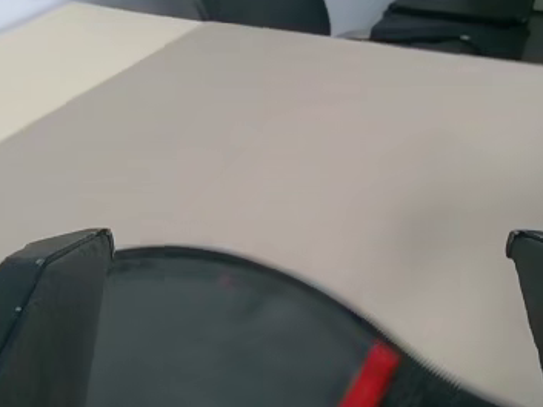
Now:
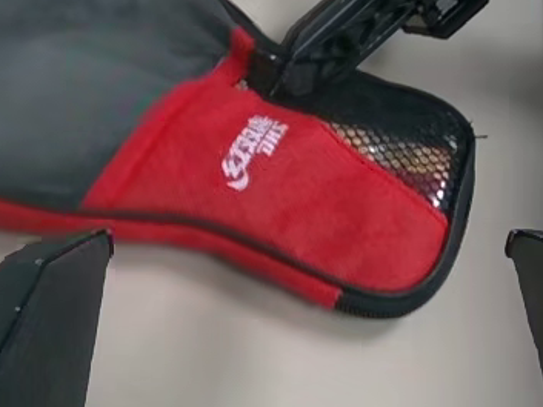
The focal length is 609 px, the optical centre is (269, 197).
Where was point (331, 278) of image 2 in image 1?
out of view
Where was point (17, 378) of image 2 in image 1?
on the gripper
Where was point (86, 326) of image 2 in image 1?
on the gripper
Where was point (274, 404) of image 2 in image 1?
out of view
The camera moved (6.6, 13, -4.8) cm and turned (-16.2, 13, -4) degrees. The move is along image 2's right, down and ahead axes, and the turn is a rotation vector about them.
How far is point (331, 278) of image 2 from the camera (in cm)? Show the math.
Same point in image 1: out of view, so can't triangulate
Depth ≈ 21.0 cm
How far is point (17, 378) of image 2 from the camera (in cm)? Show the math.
Same point in image 1: it moves with the camera, so can't triangulate
Depth ≈ 6.5 cm
